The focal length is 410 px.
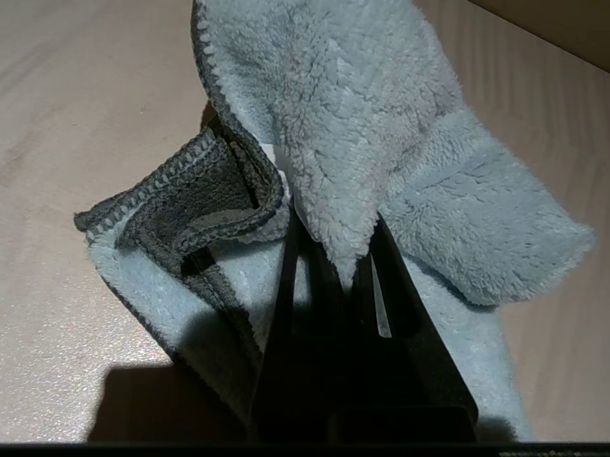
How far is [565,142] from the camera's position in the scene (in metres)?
0.207

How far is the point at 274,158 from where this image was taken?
4.51 inches

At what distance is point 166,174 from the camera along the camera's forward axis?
11.8cm

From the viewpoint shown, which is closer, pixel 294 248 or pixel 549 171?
pixel 294 248

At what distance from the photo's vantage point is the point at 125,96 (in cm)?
15.6

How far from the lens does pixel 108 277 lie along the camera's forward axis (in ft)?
0.387

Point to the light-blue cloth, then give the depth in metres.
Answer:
(342,127), 0.101 metres

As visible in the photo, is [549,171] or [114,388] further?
[549,171]

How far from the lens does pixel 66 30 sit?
161mm

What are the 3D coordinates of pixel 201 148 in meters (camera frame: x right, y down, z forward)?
(-0.030, -0.023, 0.119)

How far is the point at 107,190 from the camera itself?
0.139 meters

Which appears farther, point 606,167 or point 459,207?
point 606,167

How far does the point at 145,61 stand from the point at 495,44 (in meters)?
0.182

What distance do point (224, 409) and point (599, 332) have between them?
154mm

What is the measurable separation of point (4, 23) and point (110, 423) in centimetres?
15.3

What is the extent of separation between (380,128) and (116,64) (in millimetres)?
116

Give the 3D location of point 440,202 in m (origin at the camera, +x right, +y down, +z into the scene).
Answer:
(0.041, -0.008, 0.123)

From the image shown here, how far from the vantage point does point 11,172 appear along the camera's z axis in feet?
0.441
